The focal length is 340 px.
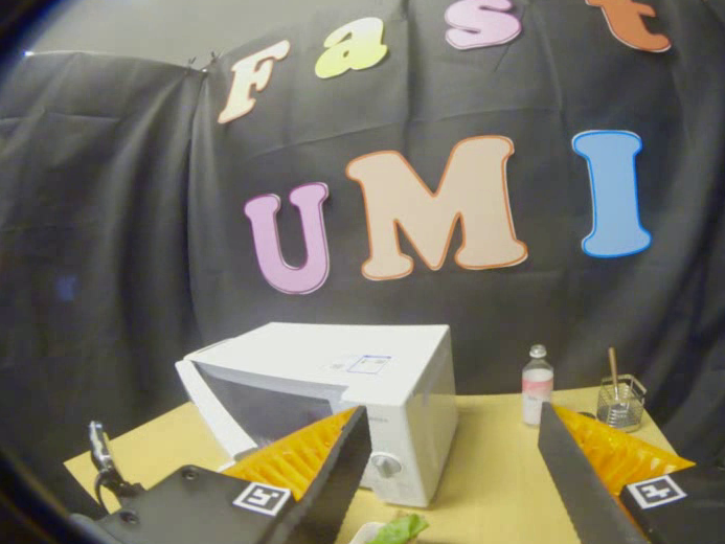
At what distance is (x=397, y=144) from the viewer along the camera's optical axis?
69.4 cm

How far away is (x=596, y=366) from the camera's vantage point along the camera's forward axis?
0.573 m

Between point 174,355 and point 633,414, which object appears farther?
point 174,355

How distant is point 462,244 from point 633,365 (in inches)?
19.98

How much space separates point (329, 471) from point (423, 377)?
1.108ft

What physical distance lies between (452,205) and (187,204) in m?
0.884

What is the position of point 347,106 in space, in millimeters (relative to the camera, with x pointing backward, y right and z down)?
(-742, -62, -459)

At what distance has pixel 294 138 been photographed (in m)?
0.819

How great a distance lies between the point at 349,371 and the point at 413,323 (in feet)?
1.086

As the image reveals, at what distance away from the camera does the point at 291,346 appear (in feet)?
1.877

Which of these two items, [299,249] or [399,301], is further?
[299,249]

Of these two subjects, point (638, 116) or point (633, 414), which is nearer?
point (633, 414)

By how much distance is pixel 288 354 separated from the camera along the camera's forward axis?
535 mm

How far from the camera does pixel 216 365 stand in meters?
0.497

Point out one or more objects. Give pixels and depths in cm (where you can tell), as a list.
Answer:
- microwave (398, 380): 39.1 cm
- stick (613, 365): 47.3 cm
- small bottle (537, 385): 51.0 cm
- door (211, 411)

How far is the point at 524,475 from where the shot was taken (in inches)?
15.31

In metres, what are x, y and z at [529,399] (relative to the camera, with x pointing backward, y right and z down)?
(-0.521, 0.294, 0.272)

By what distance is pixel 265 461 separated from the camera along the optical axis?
0.103m
